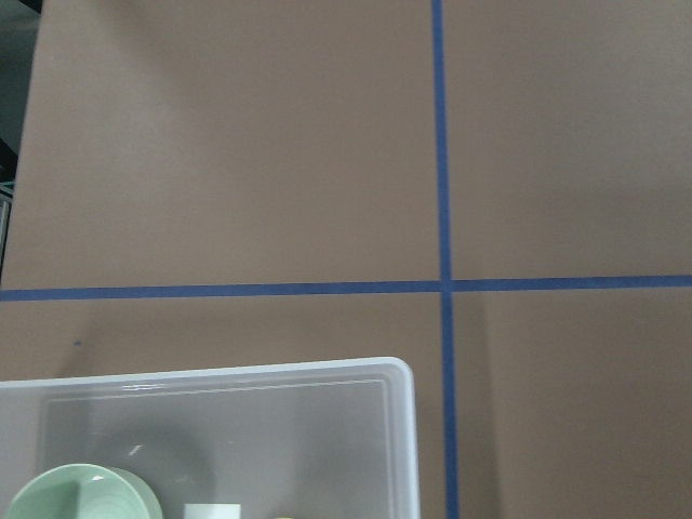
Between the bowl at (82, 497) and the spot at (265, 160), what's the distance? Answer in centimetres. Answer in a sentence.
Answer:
The segment joining the bowl at (82, 497) and the spot at (265, 160) has a length of 29.2 cm.
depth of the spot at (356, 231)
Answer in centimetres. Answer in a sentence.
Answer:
The spot at (356, 231) appears at a camera distance of 40.1 cm.
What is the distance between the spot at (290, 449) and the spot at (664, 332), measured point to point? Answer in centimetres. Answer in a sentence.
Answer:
Measured point to point, the spot at (290, 449) and the spot at (664, 332) are 30.5 cm apart.
